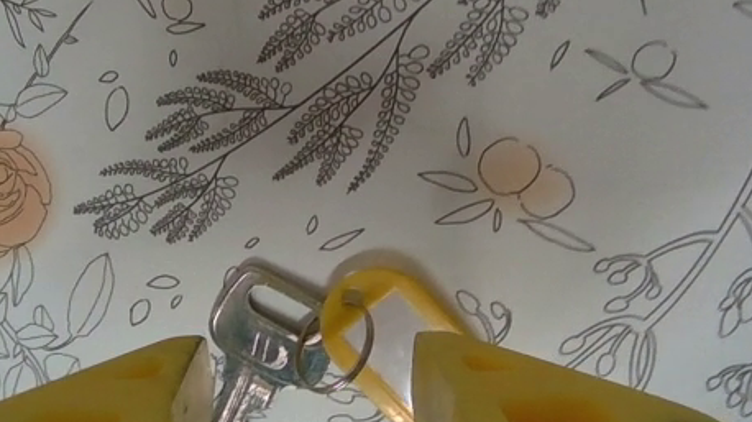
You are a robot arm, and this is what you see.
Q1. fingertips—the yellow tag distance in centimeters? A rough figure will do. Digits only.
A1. 3

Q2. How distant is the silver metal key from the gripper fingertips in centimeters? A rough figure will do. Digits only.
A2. 4

